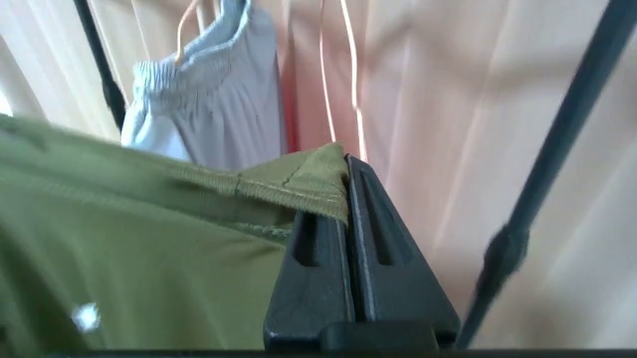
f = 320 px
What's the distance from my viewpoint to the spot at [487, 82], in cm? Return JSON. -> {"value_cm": 43.5}
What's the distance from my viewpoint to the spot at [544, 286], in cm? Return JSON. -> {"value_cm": 61.0}
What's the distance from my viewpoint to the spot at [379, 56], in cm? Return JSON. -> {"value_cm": 47.7}
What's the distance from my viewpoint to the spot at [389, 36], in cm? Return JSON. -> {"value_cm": 45.7}
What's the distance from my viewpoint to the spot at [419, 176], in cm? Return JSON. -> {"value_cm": 57.4}
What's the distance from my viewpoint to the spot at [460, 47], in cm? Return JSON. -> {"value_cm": 42.8}
